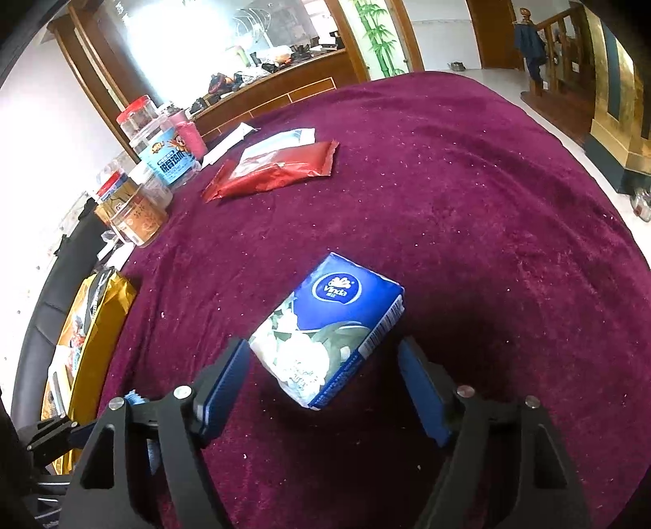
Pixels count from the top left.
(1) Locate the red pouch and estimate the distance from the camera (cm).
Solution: (277, 171), 25.7 centimetres
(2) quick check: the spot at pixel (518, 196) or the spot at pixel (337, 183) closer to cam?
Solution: Of the spot at pixel (337, 183) and the spot at pixel (518, 196), the one nearer the lens is the spot at pixel (518, 196).
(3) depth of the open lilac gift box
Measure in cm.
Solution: I can't answer that: there isn't an open lilac gift box in the photo.
